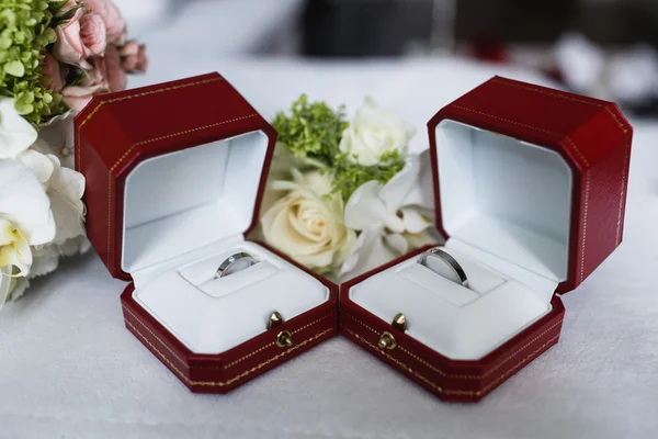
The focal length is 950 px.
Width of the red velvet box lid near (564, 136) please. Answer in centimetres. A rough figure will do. 7 cm
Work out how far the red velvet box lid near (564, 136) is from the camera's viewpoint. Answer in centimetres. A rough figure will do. 32 cm
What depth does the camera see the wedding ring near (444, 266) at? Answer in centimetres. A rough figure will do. 34 cm
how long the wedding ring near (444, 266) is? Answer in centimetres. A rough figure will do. 2 cm
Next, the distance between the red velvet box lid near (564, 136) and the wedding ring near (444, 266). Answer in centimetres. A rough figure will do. 6 cm
